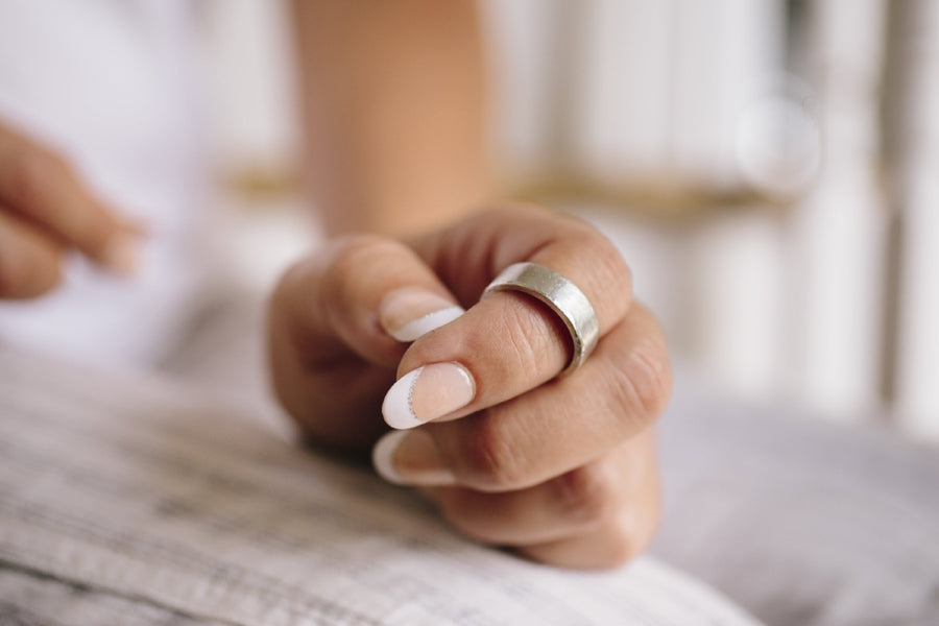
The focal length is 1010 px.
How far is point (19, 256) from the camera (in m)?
0.218
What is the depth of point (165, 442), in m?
0.215
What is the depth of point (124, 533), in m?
0.183
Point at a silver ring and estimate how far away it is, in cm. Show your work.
Position in the image: (557, 304)
Opposite edges: (512, 264), (596, 342)
Span in the image = √((596 − 512)² + (342 − 264)²) = 115 px
Real span ≈ 1.9 cm
Depth = focal length × real span / span in the image = 1010 × 1.9 / 115 = 16.7 cm
